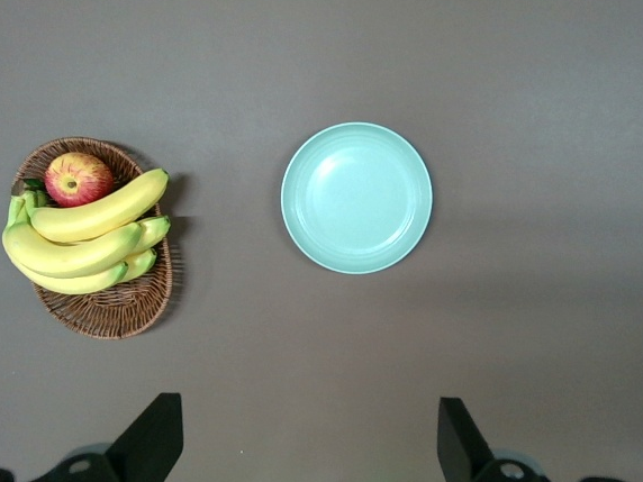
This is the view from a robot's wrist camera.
Which direction of camera yaw, right or left, would take the apple farther from the middle of the image? right
When adding a border on one side to centre the apple, which side gets the border, left or right? left
